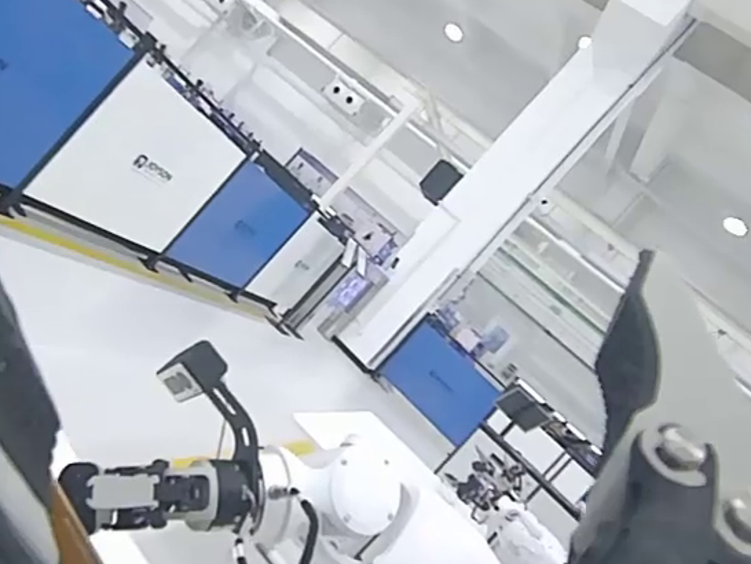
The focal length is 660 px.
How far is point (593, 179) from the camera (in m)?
8.280
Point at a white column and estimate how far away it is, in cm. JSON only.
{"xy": [640, 26], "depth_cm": 651.4}
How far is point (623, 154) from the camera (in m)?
8.196
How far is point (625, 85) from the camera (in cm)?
709.4
